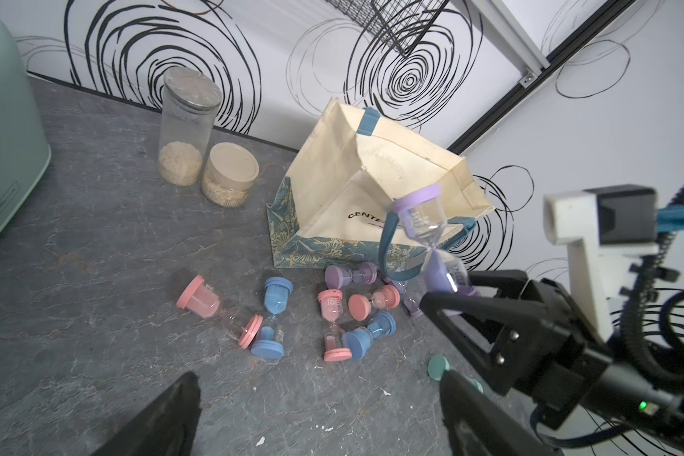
| claw tip to the canvas bag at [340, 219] distance | 313 mm |
